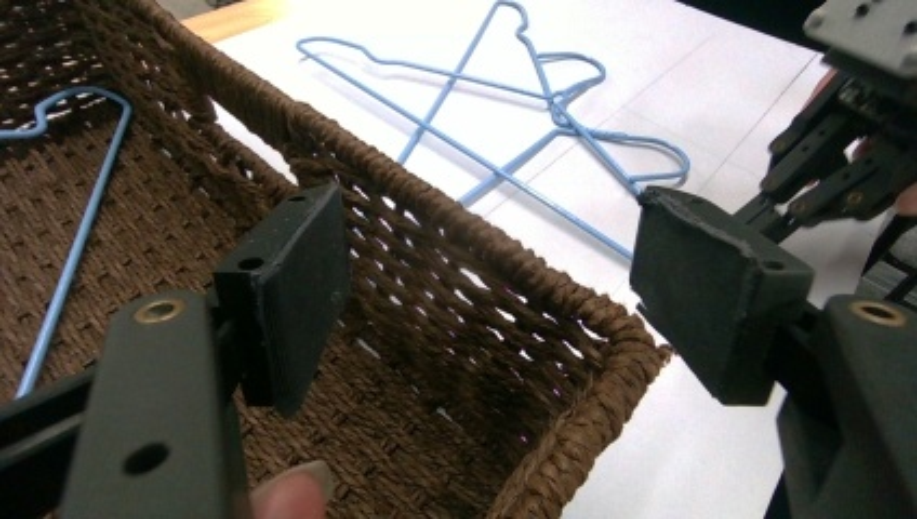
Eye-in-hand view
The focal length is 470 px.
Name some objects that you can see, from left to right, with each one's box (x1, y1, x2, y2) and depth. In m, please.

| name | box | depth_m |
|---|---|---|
| brown wicker basket | [0, 0, 668, 517] | 0.182 |
| blue clothes hanger | [296, 0, 690, 260] | 0.385 |

